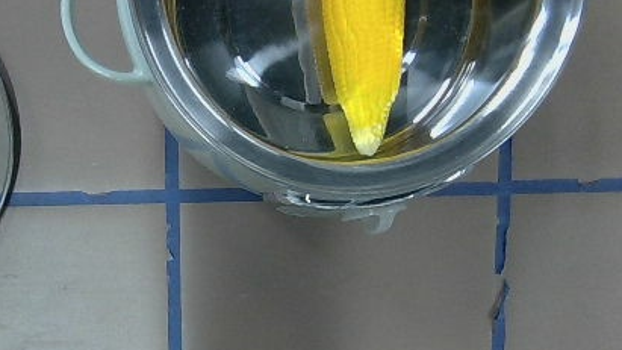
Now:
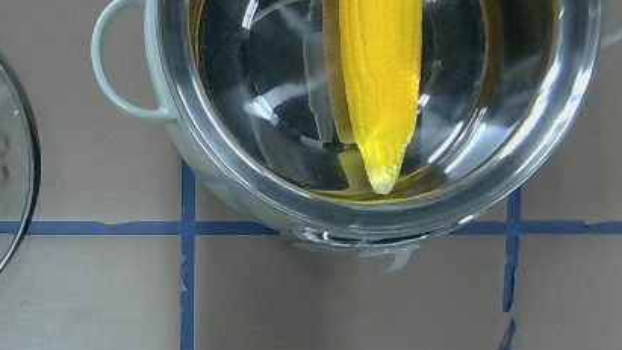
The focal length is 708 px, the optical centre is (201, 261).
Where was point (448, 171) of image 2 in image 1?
[435, 130]
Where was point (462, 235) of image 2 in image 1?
[452, 196]
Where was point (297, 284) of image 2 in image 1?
[285, 250]
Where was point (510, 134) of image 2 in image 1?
[497, 88]
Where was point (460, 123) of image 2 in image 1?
[447, 80]
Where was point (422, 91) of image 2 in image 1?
[408, 48]
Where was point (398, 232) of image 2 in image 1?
[382, 192]
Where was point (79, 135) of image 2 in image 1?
[59, 103]
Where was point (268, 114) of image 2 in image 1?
[250, 77]
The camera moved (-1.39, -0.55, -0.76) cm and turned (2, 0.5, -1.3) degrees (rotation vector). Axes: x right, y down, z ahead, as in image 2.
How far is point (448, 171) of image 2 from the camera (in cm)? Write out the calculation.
Match in image 1: (435, 130)
Lens distortion: small
Corrected for the turn = (435, 130) rotated by (-2, -0.5, 1.3) degrees = (429, 161)
Disparity in x = 429 − 448 = -19 px
Pixels from centre = 429 − 201 = 228 px
Depth = (focal length × move right − pixels from centre × move ahead) / disparity = (708 × (-1.39) − 228 × (-0.76)) / (-19) = (-984.12 − (-173.28)) / (-19) = -810.84 / (-19) = 42.7 cm
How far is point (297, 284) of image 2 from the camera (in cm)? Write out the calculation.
Match in image 1: (285, 250)
Lens distortion: small
Corrected for the turn = (285, 250) rotated by (-2, -0.5, 1.3) degrees = (279, 277)
Disparity in x = 279 − 297 = -18 px
Pixels from centre = 279 − 201 = 78 px
Depth = (focal length × move right − pixels from centre × move ahead) / disparity = (708 × (-1.39) − 78 × (-0.76)) / (-18) = (-984.12 − (-59.28)) / (-18) = -924.84 / (-18) = 51.4 cm
